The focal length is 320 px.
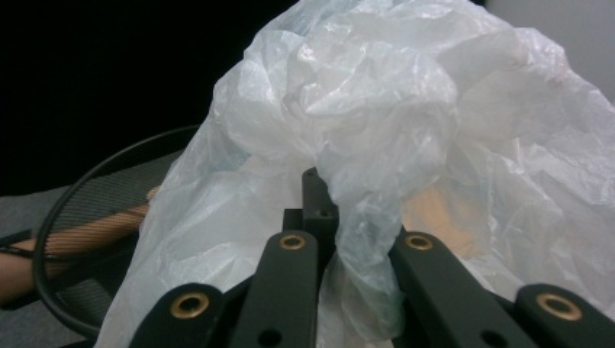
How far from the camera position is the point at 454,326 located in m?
0.05

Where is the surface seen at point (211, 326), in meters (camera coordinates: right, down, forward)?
(-0.016, 0.026, 0.054)

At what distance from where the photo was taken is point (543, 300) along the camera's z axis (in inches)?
2.34

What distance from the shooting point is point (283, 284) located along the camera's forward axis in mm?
62

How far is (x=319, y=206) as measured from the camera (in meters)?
0.09

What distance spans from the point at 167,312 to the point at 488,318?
56 mm

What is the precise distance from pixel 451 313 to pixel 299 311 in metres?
0.03

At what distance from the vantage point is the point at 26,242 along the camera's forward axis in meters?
0.47

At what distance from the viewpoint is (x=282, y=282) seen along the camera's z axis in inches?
2.48

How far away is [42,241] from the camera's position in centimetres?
44.3

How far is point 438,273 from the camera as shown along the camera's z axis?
0.217ft

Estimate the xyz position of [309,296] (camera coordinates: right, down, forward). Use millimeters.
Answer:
(1, 23, 59)

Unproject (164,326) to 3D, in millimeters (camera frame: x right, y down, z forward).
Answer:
(-24, 26, 53)

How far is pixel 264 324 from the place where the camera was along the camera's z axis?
5.3 centimetres
